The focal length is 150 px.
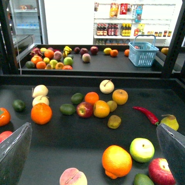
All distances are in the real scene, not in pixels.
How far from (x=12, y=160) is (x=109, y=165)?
1.524 ft

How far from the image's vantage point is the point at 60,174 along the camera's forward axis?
0.505 m

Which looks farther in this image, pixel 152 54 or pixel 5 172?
pixel 152 54

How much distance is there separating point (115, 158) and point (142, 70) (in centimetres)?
102.0

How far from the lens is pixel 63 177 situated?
0.439m

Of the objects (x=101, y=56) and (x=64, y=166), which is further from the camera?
(x=101, y=56)

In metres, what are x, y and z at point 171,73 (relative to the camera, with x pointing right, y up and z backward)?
(0.545, 0.129, -1.101)

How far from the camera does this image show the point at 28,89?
954 mm

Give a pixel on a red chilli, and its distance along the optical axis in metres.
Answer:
[150, 115], 0.769 metres

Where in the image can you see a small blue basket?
(143, 53)

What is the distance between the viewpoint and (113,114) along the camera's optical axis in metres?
0.799

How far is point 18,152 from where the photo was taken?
0.256ft

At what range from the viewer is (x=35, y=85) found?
1.008m

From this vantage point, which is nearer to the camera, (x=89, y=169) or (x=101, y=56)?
(x=89, y=169)

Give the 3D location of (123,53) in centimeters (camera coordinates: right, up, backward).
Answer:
(34.4, 42.9, -173.3)

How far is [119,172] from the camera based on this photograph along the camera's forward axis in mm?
478

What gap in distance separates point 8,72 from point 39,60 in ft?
1.074

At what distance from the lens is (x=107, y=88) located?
93.9 centimetres

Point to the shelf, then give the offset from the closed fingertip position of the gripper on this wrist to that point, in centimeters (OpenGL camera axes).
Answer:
(72,135), offset (-8.6, -16.1, -55.7)

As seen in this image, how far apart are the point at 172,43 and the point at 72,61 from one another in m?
0.764
